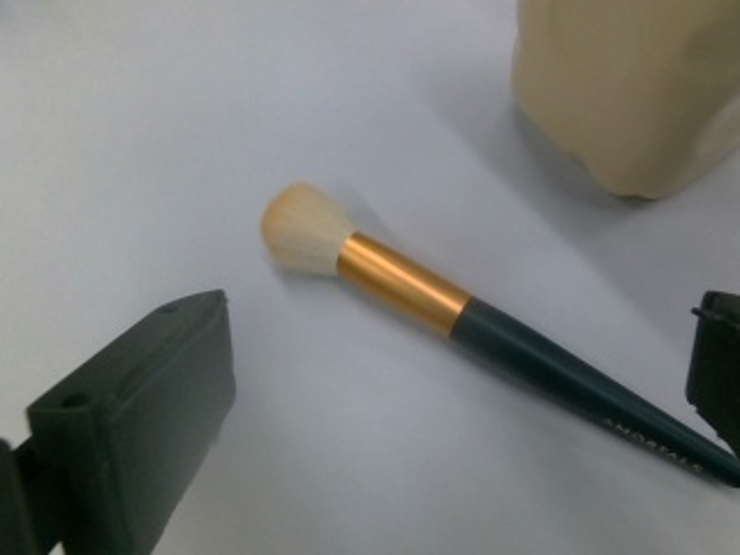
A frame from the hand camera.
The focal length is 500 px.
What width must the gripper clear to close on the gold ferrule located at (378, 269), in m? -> About 0.017 m across.
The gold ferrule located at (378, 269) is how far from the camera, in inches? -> About 6.8 in from the camera.
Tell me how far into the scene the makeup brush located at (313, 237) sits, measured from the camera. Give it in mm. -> That's 171 mm.
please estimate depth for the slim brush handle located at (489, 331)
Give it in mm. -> 163 mm or so.
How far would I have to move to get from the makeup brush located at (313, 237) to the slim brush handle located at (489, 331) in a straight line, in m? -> They're about 0.067 m apart.
